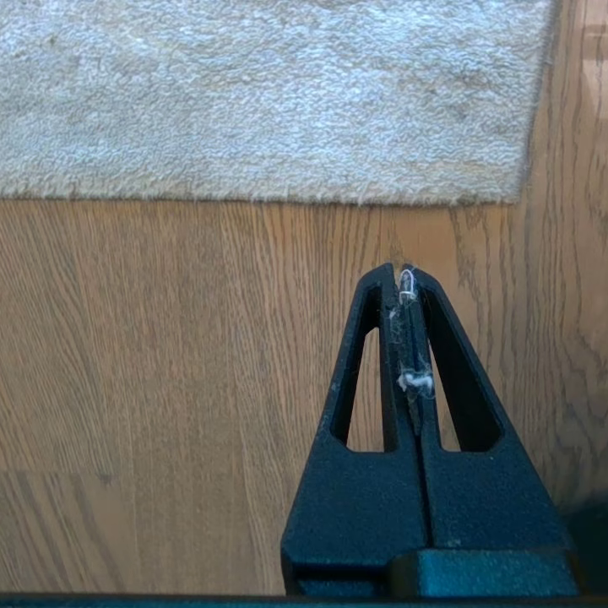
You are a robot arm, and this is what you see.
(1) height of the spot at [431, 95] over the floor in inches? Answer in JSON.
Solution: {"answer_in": 0.8}
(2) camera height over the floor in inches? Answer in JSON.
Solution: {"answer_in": 16.8}
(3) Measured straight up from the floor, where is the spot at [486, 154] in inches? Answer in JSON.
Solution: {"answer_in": 0.8}
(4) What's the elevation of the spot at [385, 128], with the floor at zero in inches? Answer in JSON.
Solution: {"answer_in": 0.9}
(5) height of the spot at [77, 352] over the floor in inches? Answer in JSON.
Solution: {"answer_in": 0.0}
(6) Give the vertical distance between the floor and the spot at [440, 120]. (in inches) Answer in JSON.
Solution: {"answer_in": 0.8}
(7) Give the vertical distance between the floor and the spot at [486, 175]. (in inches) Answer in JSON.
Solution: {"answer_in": 0.8}
